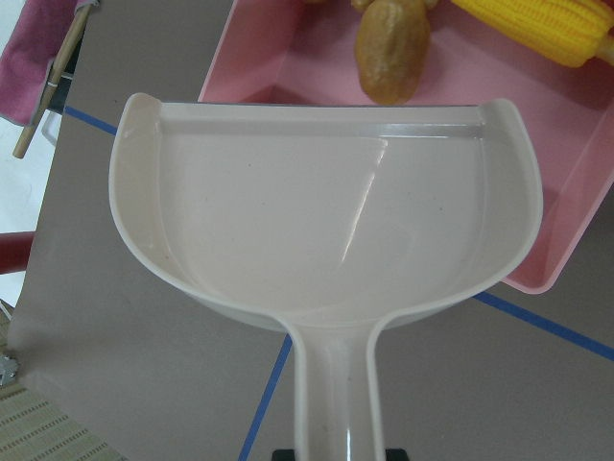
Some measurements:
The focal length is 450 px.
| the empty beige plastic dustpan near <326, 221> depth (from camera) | 23.5cm. |
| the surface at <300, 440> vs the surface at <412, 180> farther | The surface at <412, 180>. |
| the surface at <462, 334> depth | 42.6cm. |
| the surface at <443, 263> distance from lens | 22.4cm. |
